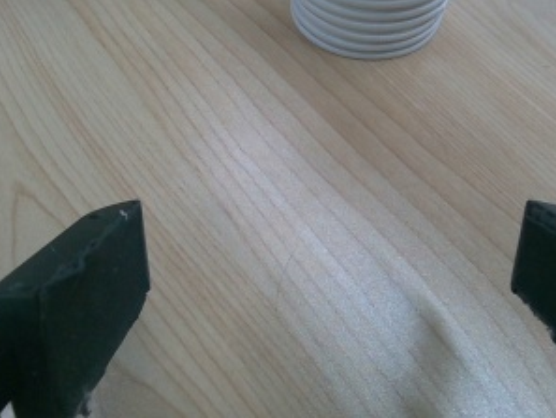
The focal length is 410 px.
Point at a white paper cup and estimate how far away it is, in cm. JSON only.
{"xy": [367, 10], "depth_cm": 15.9}
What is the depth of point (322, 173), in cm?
15.2
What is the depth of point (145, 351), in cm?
12.0
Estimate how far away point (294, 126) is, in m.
0.163
